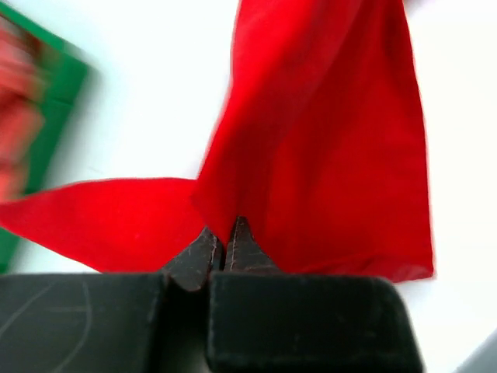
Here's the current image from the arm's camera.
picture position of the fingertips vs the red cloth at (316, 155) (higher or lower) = Lower.
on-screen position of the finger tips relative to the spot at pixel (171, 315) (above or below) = Above.
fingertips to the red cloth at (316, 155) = 0.12 m.
